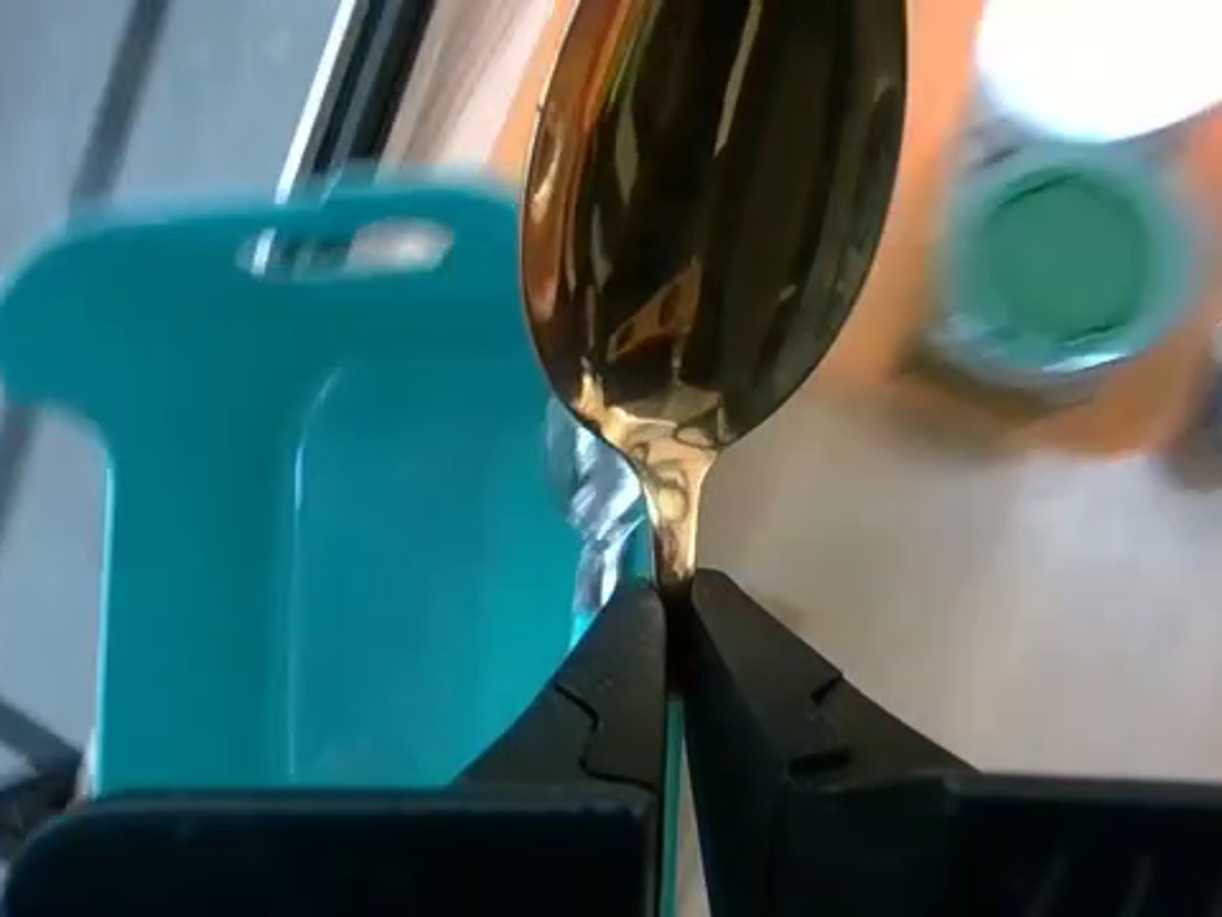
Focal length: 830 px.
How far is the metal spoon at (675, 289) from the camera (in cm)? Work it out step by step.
Real size ≈ 4.0 cm
Endpoints: (525, 289), (861, 289)
Apparent size = 861 − 525 = 336 px
Depth = focal length × real size ÷ apparent size = 830 × 4.0 ÷ 336 = 9.9 cm
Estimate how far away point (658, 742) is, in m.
0.064
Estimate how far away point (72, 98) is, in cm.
141.5
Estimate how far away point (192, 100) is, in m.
1.332
